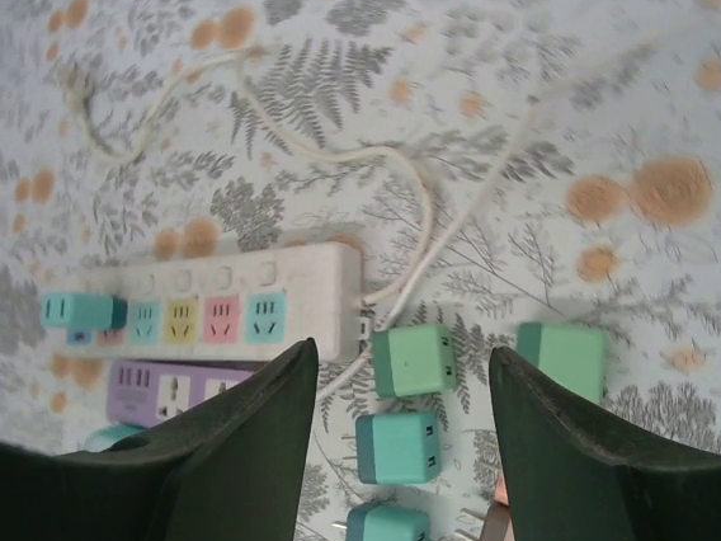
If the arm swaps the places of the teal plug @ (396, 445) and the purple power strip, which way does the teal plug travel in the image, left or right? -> left
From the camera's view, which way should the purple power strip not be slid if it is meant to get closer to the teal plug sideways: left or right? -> left
